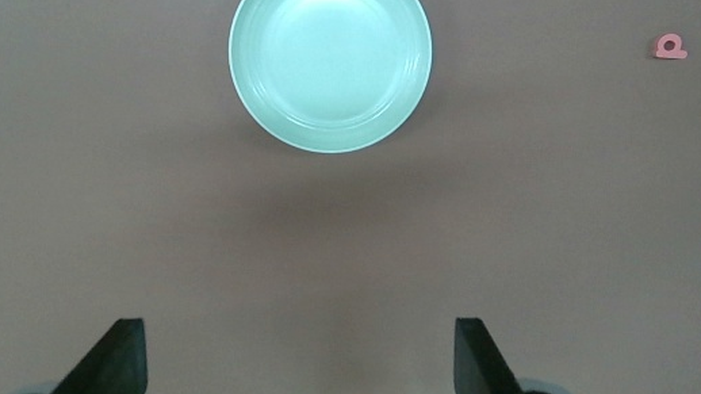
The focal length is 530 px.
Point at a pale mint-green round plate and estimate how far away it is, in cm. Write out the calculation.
Location: (328, 44)
Edge pixels: (229, 51), (431, 51)
Apparent size = 431 - 229 = 202 px
True size ≈ 19.5 cm
Distance = focal length × true size / apparent size = 530 × 19.5 / 202 = 51.2 cm
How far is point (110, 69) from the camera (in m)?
0.533
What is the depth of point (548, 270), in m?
0.596
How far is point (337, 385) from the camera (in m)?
0.630
